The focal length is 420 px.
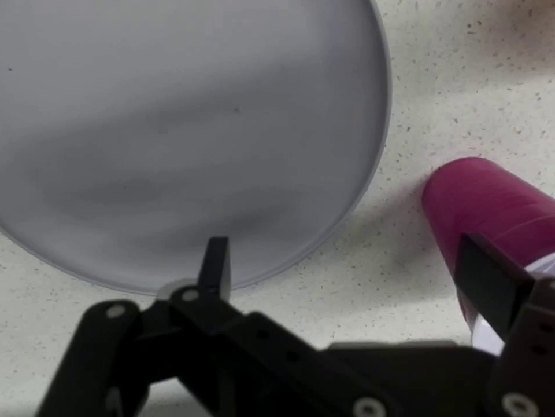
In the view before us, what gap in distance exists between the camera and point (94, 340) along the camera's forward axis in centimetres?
9.4

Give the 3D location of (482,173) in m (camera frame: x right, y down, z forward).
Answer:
(0.125, -0.021, 0.261)

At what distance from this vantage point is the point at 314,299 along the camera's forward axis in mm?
347

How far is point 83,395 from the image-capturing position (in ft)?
0.256

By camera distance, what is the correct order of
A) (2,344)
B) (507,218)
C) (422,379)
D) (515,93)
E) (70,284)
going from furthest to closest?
(2,344)
(70,284)
(515,93)
(507,218)
(422,379)

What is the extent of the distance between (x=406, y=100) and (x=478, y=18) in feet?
0.186

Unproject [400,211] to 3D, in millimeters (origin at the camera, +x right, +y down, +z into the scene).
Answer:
(88, 2, 306)

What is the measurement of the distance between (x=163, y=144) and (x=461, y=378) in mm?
219

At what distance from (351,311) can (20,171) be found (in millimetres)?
268

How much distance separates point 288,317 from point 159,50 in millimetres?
231

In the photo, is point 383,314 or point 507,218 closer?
point 507,218

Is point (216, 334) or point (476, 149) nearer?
point (216, 334)

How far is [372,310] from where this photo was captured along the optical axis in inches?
14.12

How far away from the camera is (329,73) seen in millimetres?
245

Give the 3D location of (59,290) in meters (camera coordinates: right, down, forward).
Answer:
(-0.169, 0.063, 0.323)

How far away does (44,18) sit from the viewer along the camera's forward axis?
0.219m

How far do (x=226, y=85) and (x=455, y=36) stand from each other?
5.28 inches

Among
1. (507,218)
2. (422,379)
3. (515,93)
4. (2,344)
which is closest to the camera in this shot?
(422,379)

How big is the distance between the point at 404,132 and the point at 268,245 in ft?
0.395

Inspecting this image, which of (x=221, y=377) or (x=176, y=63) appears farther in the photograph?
(x=176, y=63)

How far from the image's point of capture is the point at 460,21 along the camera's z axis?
0.785ft

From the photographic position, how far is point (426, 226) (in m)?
0.315

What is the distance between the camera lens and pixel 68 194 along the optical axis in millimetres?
275
